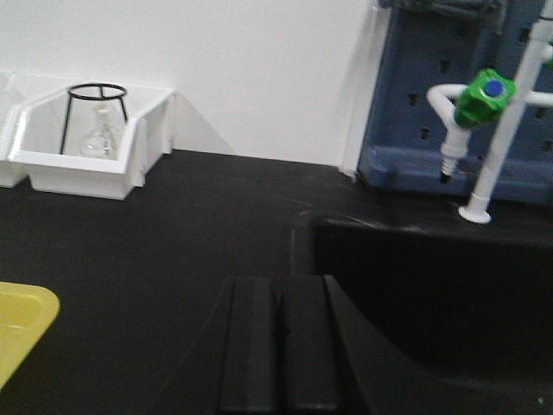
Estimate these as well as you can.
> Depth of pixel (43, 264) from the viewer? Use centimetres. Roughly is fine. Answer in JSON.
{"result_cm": 47}
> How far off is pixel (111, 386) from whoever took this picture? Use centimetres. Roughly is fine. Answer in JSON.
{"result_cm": 34}
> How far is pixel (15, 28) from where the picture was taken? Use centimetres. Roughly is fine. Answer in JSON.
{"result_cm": 71}
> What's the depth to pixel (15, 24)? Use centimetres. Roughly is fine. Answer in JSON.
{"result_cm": 71}
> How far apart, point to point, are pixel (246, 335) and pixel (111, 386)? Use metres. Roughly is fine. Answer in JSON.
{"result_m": 0.31}
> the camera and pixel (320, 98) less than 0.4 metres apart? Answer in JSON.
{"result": false}
